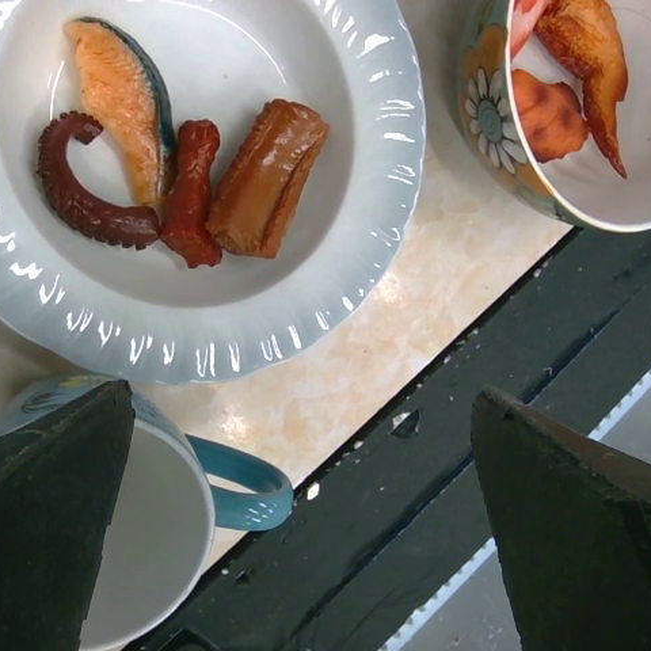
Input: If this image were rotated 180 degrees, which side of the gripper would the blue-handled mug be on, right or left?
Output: right
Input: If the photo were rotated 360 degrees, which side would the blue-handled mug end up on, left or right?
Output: left
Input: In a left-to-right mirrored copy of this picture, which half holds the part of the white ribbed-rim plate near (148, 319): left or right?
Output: right
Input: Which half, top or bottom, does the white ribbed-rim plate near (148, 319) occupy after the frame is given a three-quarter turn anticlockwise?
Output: top
